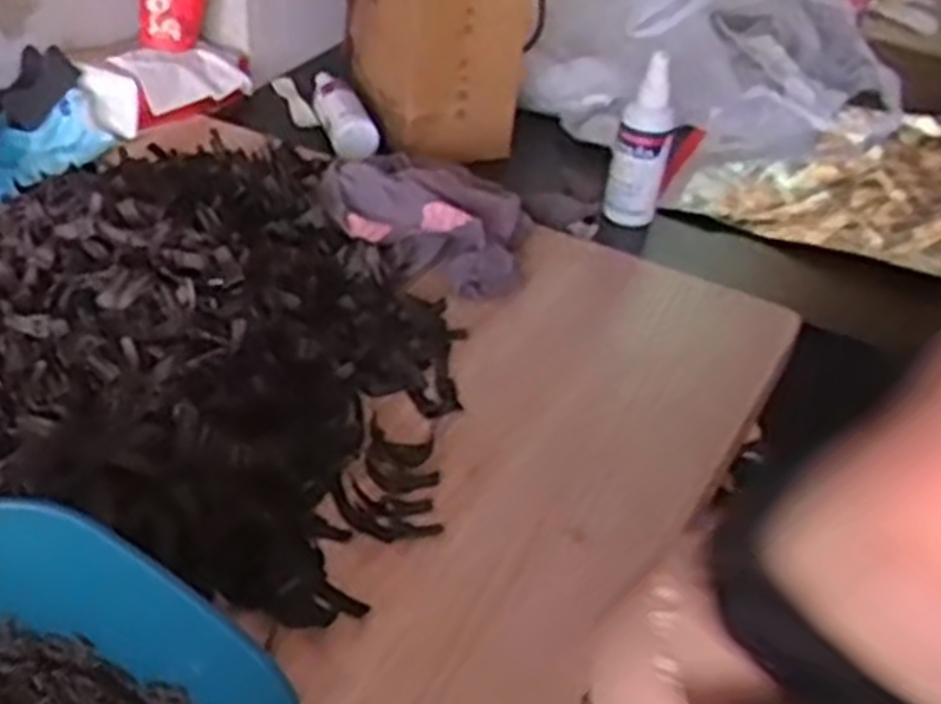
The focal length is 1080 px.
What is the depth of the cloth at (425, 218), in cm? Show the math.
Edges: (320, 186), (517, 256)
Actual size ~ 14.8 cm
Size in the image = sqrt((517 - 320)**2 + (256 - 186)**2) = 209 px
Depth = focal length * actual size / size in the image = 1080 * 14.8 / 209 = 76.5 cm
